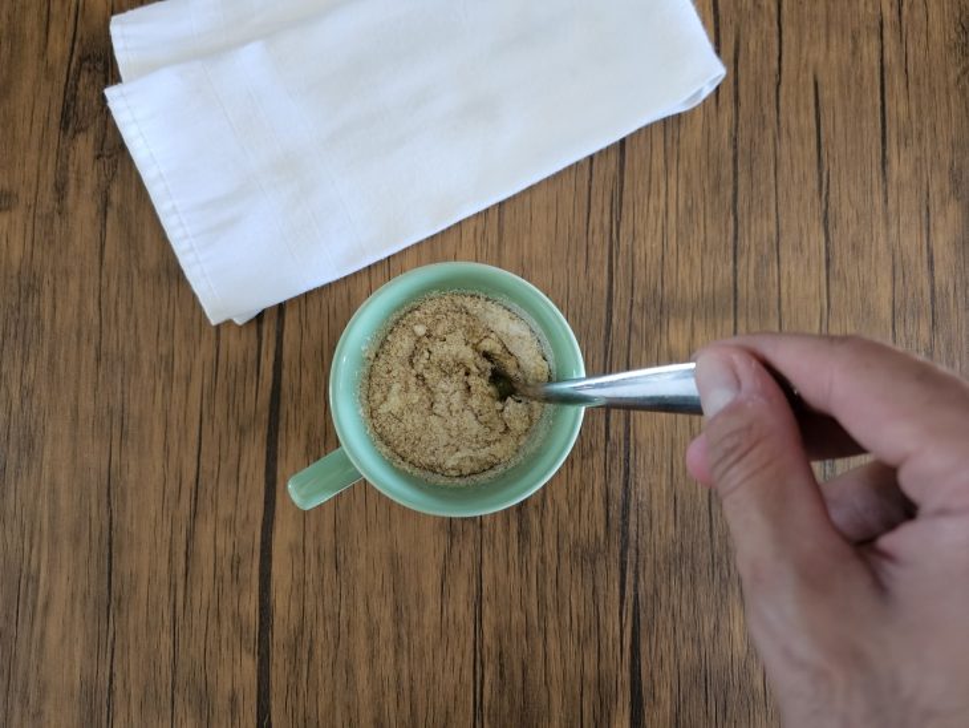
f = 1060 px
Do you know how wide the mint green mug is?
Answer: 9.2 centimetres
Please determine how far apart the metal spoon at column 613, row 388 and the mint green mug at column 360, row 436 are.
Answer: 10.2 centimetres
